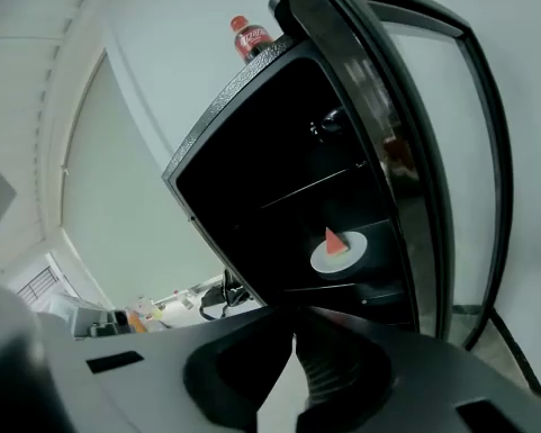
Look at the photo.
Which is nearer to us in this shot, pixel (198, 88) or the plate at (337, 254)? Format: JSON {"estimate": "plate at (337, 254)"}
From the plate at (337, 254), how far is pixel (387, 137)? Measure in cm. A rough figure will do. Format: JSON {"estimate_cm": 36}
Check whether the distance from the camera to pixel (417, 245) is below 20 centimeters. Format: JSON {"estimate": true}
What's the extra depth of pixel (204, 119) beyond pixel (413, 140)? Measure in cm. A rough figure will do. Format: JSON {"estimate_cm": 15}
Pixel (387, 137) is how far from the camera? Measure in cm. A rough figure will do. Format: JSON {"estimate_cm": 11}
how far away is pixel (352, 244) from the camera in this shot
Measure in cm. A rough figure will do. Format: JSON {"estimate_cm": 41}
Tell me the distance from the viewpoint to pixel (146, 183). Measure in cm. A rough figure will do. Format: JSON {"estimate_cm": 93}
